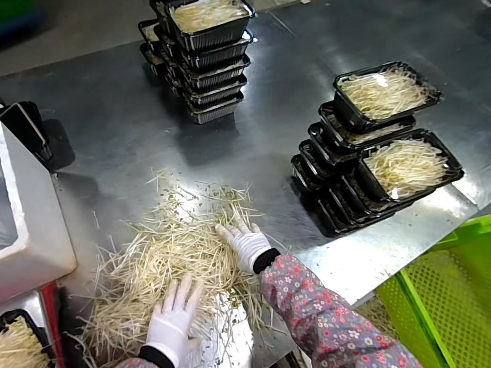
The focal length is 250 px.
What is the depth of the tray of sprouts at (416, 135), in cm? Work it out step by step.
Edges: (361, 186), (449, 151)
True span ≈ 18.9 cm
Span in pixels = √((449 - 361)² + (186 - 151)²) = 95 px
Distance = focal length · true span / span in pixels = 250 · 18.9 / 95 = 49.7 cm
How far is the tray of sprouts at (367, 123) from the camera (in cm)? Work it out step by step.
Edges: (335, 116), (428, 82)
True span ≈ 19.5 cm
Span in pixels = √((428 - 335)² + (116 - 82)²) = 99 px
Distance = focal length · true span / span in pixels = 250 · 19.5 / 99 = 49.2 cm
